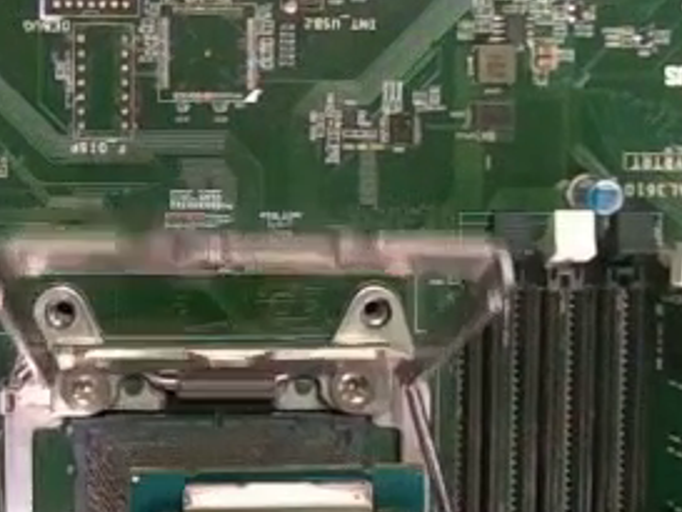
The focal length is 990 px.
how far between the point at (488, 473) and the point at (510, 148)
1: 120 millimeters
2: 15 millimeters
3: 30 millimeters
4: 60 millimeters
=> 4: 60 millimeters
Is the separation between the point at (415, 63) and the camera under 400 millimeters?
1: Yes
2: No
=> 1: Yes
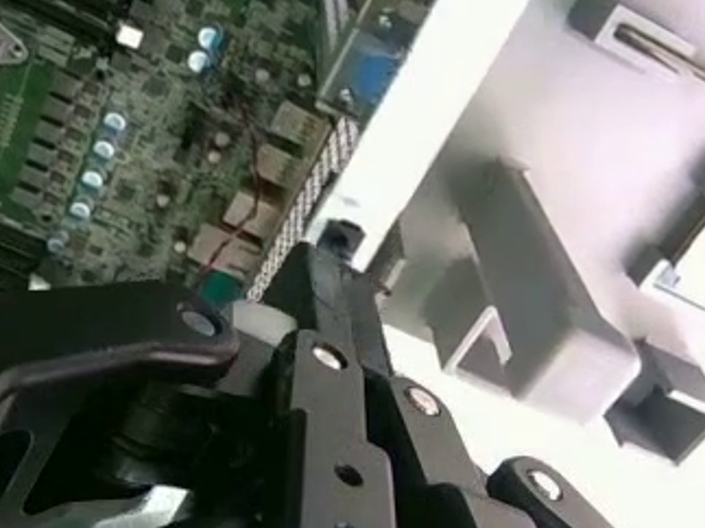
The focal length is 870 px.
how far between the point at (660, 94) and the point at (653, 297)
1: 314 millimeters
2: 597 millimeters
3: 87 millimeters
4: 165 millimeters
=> 3: 87 millimeters
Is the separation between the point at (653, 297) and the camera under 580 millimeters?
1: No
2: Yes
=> 2: Yes
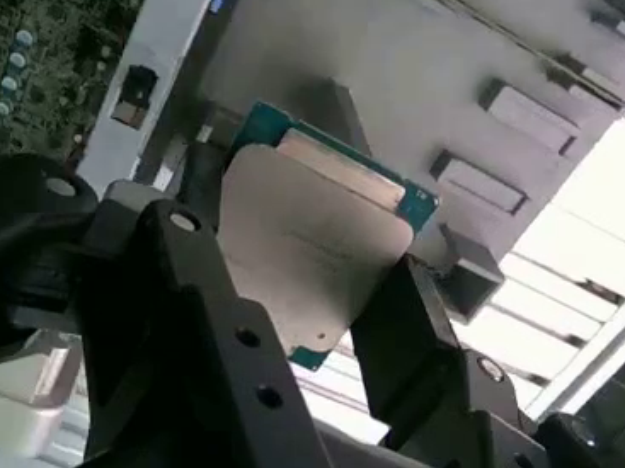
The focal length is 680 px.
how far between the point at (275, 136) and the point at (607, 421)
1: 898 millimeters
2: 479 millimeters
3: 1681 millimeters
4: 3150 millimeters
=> 3: 1681 millimeters
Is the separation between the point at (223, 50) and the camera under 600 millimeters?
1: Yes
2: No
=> 1: Yes
